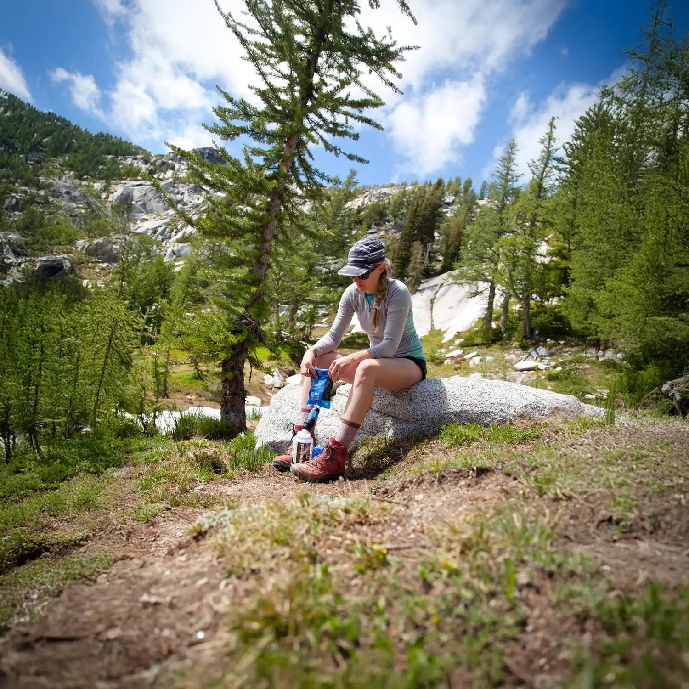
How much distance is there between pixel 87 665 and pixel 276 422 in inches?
170

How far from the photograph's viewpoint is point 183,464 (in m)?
4.86

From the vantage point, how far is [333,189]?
120 ft

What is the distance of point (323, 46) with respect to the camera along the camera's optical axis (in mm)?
7148

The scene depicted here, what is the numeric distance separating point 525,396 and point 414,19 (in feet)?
24.6

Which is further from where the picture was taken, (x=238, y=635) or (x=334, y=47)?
(x=334, y=47)

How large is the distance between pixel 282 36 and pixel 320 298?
2524 cm

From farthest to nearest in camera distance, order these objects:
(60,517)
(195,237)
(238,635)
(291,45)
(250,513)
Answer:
(195,237), (291,45), (60,517), (250,513), (238,635)

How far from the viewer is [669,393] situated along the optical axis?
7398mm

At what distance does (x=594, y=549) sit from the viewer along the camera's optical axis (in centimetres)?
183

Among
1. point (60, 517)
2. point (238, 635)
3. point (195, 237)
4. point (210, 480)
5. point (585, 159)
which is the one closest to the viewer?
point (238, 635)

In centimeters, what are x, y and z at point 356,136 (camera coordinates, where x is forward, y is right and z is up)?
(742, 24, 415)

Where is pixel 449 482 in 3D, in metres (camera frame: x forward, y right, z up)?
(2.99, 0.85, -1.11)

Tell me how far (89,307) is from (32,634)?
6.68 meters

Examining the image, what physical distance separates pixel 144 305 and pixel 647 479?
114ft

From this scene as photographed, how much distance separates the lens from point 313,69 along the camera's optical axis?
7281 mm

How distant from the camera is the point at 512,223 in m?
25.3

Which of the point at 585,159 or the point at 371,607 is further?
the point at 585,159

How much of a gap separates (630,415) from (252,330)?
602 cm

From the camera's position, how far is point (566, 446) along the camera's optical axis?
351cm

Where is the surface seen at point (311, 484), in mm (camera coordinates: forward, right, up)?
(4133, -370, -1561)

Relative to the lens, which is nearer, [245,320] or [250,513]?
[250,513]

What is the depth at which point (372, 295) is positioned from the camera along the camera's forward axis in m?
4.68
